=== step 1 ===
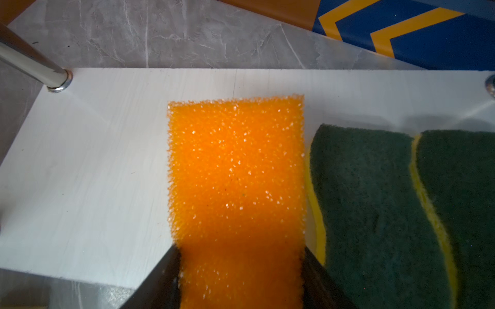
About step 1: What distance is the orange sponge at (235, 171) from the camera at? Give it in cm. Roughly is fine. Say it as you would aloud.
Eight centimetres

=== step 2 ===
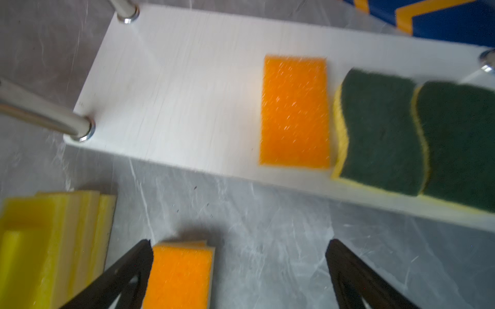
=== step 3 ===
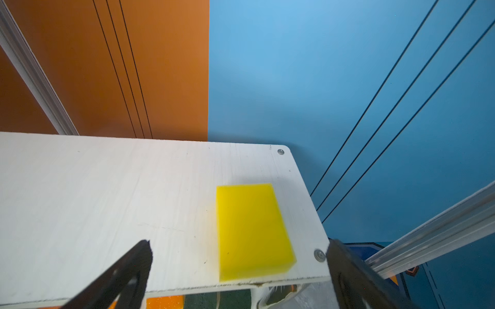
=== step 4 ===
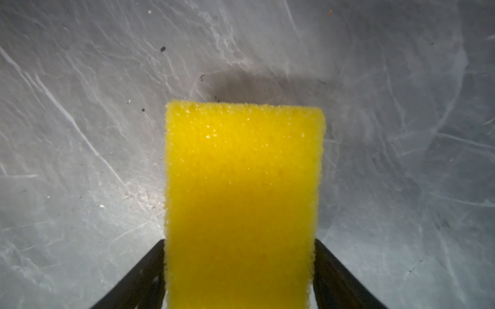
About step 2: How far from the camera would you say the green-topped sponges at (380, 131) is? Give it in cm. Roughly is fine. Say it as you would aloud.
Seventeen centimetres

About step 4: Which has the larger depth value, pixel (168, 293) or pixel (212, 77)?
Pixel (212, 77)

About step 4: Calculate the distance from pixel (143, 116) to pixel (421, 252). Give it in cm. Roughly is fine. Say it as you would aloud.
Twenty-two centimetres

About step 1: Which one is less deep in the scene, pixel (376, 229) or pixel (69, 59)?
Pixel (376, 229)

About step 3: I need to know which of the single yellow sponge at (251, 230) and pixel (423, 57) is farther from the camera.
Pixel (423, 57)

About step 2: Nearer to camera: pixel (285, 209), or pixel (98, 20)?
Pixel (285, 209)

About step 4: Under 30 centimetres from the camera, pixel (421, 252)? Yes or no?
Yes

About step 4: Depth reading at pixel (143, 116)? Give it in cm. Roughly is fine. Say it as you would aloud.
Twelve centimetres

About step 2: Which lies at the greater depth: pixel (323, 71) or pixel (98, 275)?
Pixel (98, 275)

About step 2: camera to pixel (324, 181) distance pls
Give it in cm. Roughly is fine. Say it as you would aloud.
Eighteen centimetres

